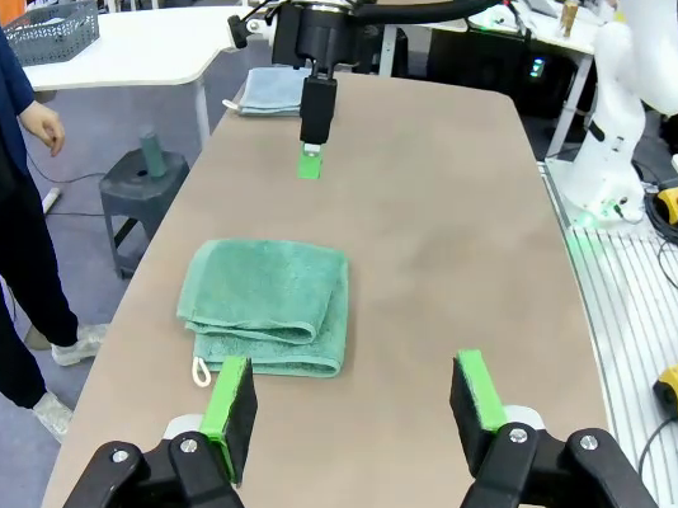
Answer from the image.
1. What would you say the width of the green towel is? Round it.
Width-wise, the green towel comes in at 8 inches.
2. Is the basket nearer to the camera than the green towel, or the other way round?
Looking at the green towel and the basket, what sits nearer the lens is the green towel.
